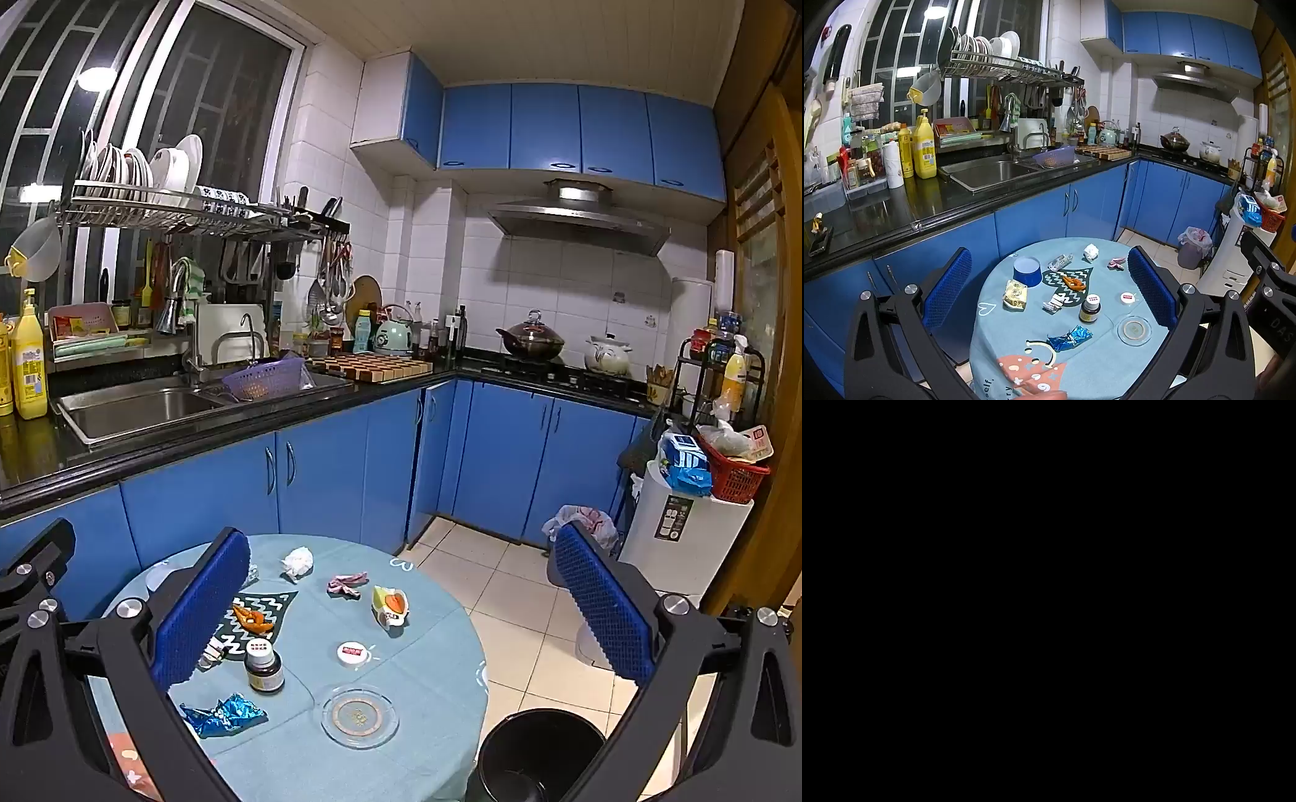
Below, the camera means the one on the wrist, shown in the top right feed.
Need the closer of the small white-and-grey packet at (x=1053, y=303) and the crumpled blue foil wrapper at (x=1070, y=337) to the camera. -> The crumpled blue foil wrapper
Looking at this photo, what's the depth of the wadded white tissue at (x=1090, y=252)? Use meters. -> 0.564 metres
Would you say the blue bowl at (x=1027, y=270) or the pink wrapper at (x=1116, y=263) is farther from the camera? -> The pink wrapper
